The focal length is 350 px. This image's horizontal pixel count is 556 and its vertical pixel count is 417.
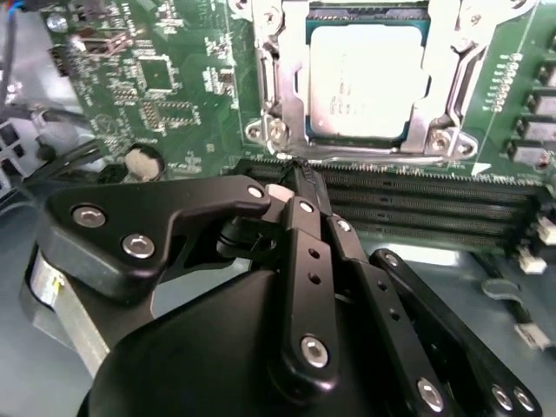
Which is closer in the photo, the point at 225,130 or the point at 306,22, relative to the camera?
the point at 306,22

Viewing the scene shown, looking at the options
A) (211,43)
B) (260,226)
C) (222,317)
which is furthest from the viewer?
(211,43)

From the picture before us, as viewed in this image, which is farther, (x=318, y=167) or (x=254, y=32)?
(x=318, y=167)

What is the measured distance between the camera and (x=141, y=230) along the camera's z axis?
7.8 cm

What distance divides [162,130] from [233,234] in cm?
9.6

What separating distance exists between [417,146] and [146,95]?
0.13 metres

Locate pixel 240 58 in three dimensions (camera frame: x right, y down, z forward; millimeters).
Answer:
(-16, -62, 146)

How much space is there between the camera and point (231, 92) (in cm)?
15.7

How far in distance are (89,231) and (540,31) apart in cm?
15.0

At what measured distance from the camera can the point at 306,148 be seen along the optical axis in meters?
0.16

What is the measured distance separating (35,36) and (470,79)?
0.683 ft

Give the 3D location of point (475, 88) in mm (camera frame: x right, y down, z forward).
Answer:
(77, -45, 131)

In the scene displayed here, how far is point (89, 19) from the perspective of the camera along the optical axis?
144 millimetres

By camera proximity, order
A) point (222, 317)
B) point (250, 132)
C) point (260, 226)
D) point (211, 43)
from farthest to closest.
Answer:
point (250, 132)
point (211, 43)
point (260, 226)
point (222, 317)

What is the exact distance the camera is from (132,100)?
17.3 cm

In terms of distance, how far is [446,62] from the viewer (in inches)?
4.84

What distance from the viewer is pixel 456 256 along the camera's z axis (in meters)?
0.19

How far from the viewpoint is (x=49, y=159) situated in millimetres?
235

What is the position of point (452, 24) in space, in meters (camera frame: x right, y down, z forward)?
(0.059, -0.061, 0.115)

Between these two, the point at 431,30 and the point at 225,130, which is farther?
the point at 225,130

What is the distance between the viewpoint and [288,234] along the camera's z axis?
0.10 m

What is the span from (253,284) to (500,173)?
130 millimetres

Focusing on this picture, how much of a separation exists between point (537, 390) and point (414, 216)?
8.6 cm
